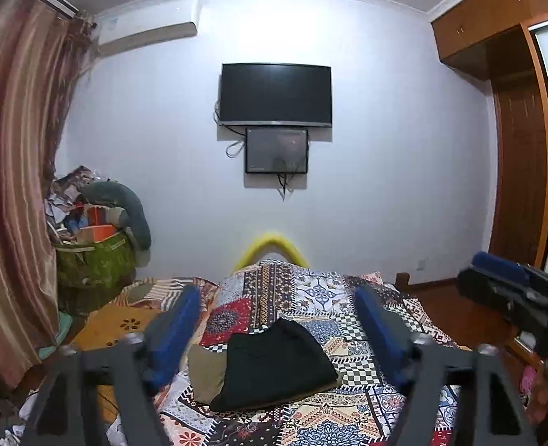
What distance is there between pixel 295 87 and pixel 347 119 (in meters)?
0.42

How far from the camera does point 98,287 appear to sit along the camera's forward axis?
1.25 meters

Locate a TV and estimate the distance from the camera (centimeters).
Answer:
[275, 94], 144.9 centimeters

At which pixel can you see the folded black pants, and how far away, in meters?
(273, 364), 0.474 meters

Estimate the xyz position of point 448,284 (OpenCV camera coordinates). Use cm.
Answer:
(165.0, 58.7, 188.6)

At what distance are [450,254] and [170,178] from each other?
239.1 cm

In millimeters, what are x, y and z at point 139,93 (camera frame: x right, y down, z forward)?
(-989, -945, 1452)

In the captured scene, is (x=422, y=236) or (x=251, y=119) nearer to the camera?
(x=251, y=119)

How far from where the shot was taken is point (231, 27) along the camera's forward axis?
4.535 feet

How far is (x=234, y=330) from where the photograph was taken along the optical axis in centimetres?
69.3

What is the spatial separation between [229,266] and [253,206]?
0.46m

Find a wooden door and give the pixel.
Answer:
(521, 173)

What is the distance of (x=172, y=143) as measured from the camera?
154.8cm

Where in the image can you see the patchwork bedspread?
(318,441)

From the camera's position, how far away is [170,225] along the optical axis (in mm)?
1660

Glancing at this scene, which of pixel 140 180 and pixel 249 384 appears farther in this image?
pixel 140 180

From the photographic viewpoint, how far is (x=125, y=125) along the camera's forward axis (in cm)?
149.3

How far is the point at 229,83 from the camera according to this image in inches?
55.94

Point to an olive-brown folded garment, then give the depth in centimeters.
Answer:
(206, 372), 48.2 centimeters

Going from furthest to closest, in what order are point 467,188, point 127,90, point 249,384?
point 467,188 → point 127,90 → point 249,384

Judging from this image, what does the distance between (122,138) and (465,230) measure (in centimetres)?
296.6

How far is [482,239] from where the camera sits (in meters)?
1.84
